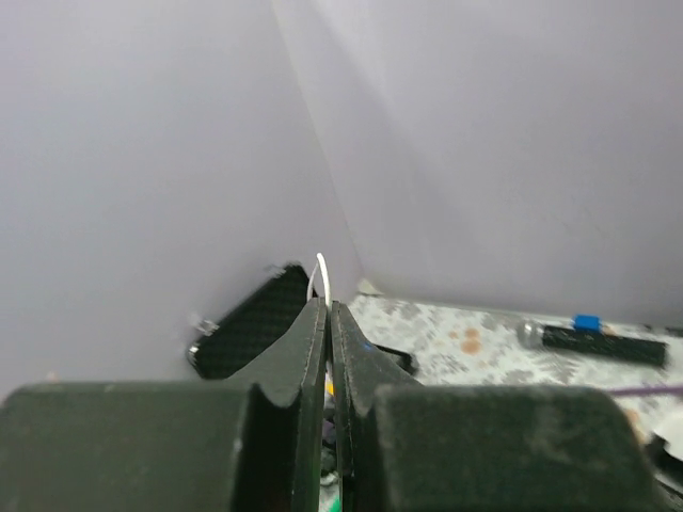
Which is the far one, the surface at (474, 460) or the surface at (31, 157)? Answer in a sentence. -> The surface at (31, 157) is deeper.
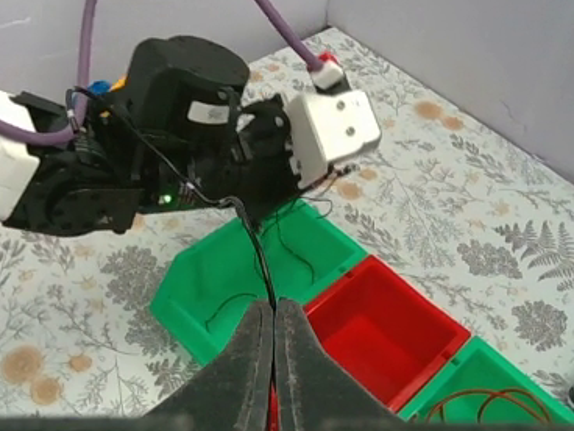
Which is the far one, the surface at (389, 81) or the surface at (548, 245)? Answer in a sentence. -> The surface at (389, 81) is deeper.
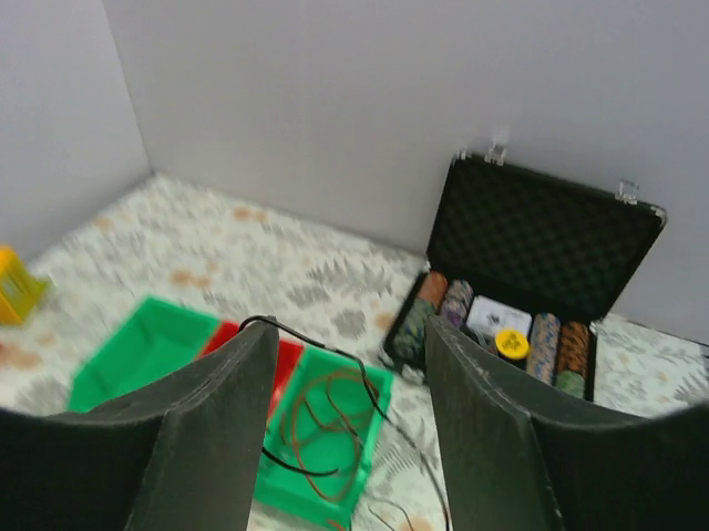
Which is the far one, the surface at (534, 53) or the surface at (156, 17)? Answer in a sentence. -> The surface at (156, 17) is deeper.
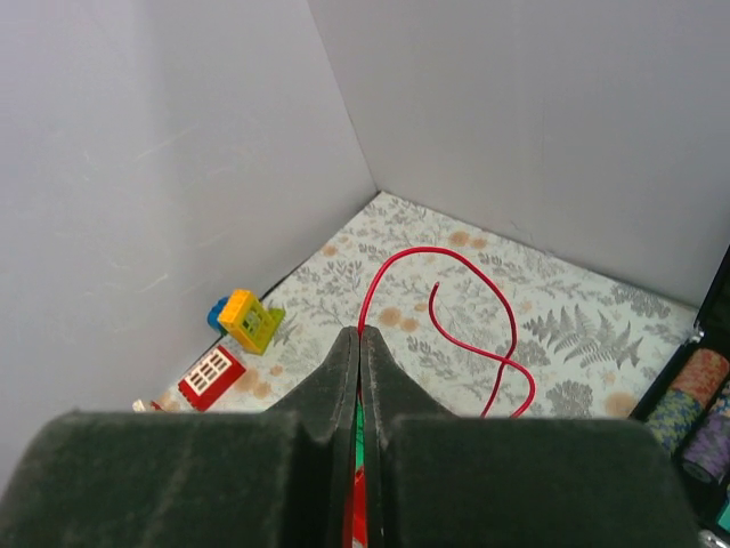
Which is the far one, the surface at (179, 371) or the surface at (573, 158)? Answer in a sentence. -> The surface at (179, 371) is deeper.
